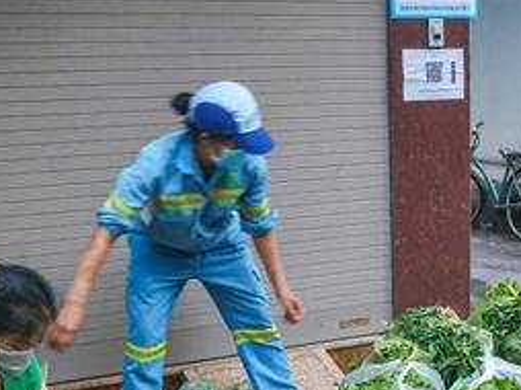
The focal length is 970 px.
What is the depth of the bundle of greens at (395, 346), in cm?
487.1
